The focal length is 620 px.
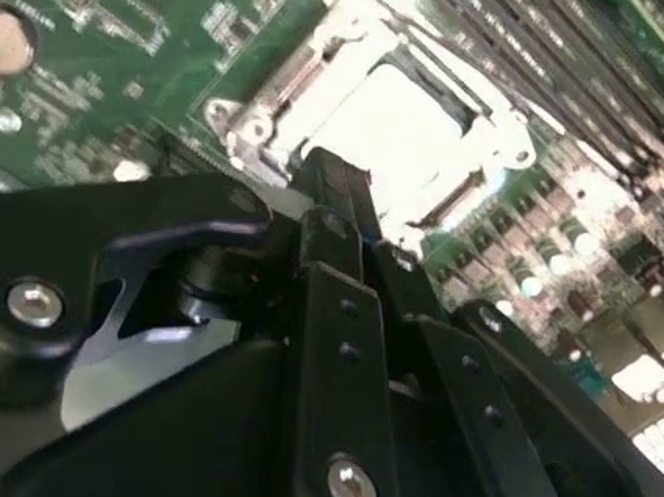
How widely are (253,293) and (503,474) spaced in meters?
0.054

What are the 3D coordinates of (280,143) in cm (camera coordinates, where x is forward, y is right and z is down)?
(20.7, -1.8, -3.6)

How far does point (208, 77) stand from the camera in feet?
0.651

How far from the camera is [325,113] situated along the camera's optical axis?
20.3 centimetres

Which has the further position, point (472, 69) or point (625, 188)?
point (625, 188)

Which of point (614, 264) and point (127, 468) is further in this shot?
point (614, 264)

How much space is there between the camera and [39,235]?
0.079m

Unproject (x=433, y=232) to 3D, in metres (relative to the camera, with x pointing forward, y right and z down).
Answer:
(0.245, 0.039, -0.007)

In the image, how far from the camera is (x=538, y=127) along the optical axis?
22.5cm

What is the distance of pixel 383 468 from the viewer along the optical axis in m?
0.069

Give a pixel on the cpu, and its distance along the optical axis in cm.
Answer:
[392, 132], 20.9 cm

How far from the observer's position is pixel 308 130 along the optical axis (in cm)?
20.6

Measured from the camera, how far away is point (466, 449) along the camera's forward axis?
0.080 meters

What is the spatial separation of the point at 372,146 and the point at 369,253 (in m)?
0.093

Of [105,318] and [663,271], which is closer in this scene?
[105,318]

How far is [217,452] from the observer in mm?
68

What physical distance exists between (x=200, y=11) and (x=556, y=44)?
11.7 centimetres

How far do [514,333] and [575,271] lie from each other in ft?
0.529
